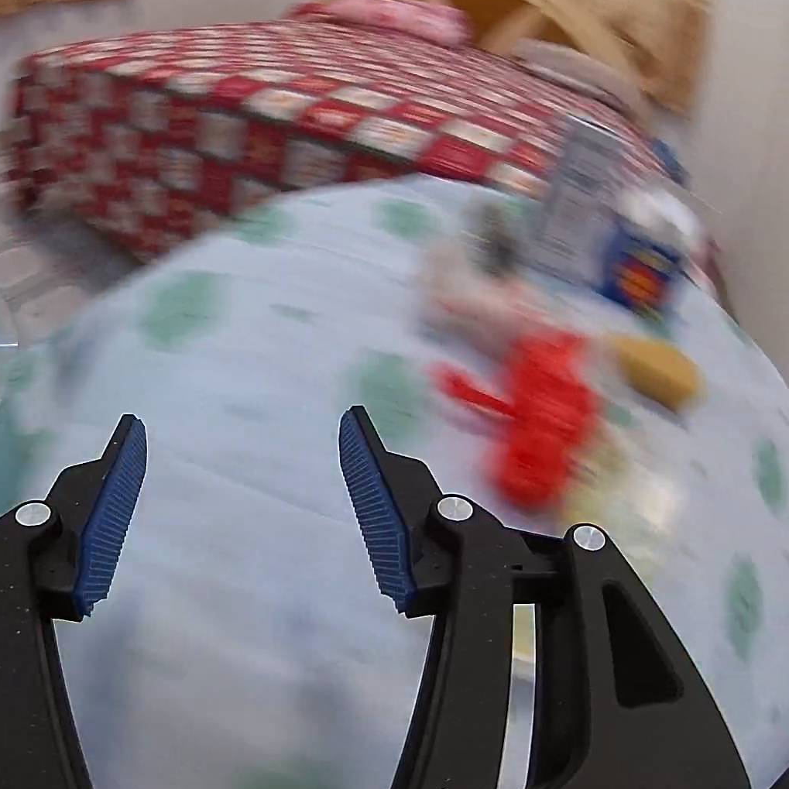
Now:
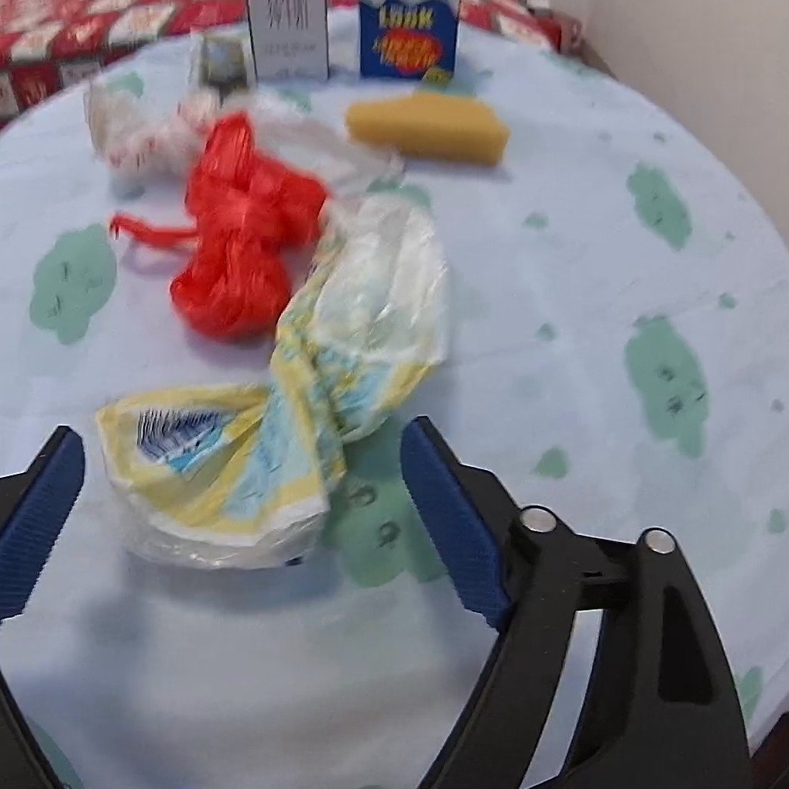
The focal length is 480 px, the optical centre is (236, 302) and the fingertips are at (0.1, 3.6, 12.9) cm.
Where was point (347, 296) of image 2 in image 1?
[613, 500]
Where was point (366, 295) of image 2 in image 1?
[621, 502]
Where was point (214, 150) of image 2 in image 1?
[552, 352]
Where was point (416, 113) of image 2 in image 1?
[657, 360]
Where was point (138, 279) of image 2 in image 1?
[450, 427]
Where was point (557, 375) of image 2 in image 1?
[690, 585]
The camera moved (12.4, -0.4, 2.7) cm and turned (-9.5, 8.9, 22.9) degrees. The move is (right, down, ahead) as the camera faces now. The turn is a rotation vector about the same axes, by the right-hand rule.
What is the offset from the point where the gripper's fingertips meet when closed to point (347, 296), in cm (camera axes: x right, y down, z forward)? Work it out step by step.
In image 1: (613, 500)
Lens distortion: too large to triangulate
Estimated depth ≈ 14.3 cm
Right of the camera = (x - centre x) * depth / focal length = (347 - 236) * 14.3 / 480 = 3.3 cm
Down from the camera = (y - centre y) * depth / focal length = (296 - 302) * 14.3 / 480 = -0.2 cm
Offset = (right, down, depth) - fingertips = (3.3, -0.2, 14.3) - (0.1, 3.6, 12.9) = (3.2, -3.8, 1.4) cm
If I closed now, would that point be between the fingertips? no
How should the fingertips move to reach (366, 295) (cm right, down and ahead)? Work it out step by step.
In image 1: (621, 502)
Lens distortion: too large to triangulate
Estimated depth ≈ 14.1 cm
Right of the camera = (x - centre x) * depth / focal length = (366 - 236) * 14.1 / 480 = 3.8 cm
Down from the camera = (y - centre y) * depth / focal length = (295 - 302) * 14.1 / 480 = -0.2 cm
Offset = (right, down, depth) - fingertips = (3.8, -0.2, 14.1) - (0.1, 3.6, 12.9) = (3.7, -3.8, 1.2) cm
If I closed now, would that point be between the fingertips? no
